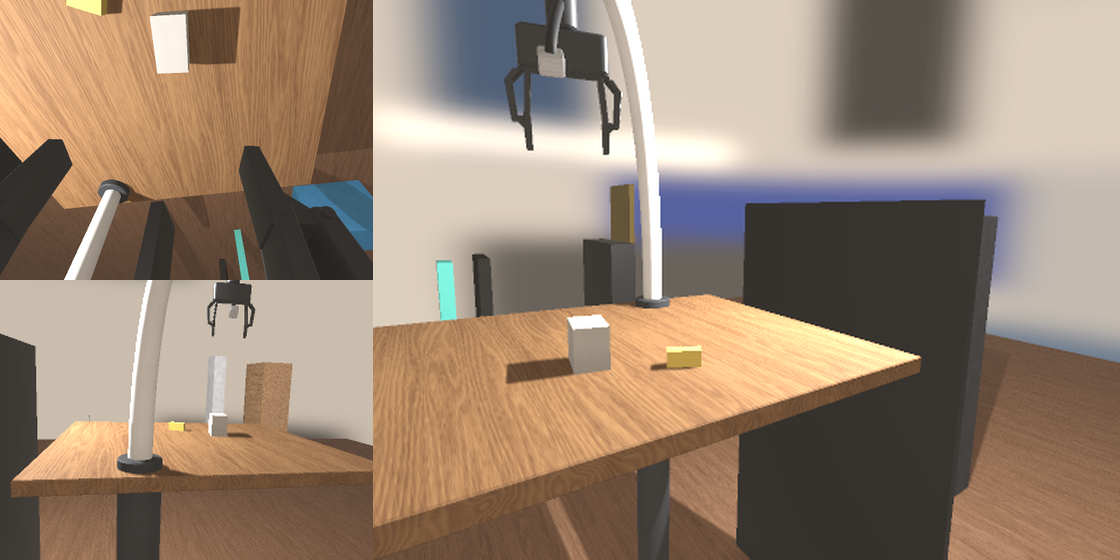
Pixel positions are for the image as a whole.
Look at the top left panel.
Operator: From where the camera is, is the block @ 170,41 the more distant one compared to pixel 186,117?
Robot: no
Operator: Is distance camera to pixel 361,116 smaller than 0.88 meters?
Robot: no
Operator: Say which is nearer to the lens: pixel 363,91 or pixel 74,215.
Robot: Pretty sure it's pixel 363,91.
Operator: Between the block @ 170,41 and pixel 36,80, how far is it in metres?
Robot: The distance is about 0.31 meters.
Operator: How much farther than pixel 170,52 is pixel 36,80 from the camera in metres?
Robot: It's 0.11 meters deeper.
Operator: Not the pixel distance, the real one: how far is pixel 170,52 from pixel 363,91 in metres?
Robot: Around 1.58 meters.
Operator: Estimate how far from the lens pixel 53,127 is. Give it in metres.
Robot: Depth: 0.50 meters.
